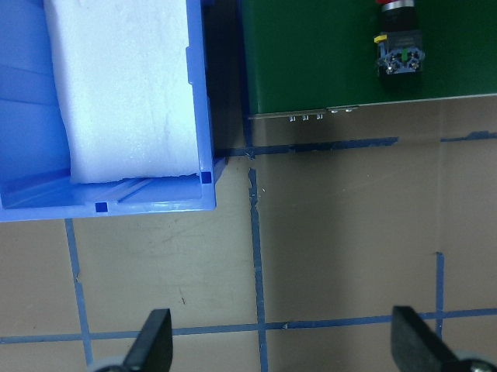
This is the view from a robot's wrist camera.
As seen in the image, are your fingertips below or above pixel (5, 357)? above
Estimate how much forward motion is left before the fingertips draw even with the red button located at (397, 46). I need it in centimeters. approx. 20.1 centimeters
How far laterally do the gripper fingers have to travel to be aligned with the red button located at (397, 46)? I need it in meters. 0.125 meters to the right
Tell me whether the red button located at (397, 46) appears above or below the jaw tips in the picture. above
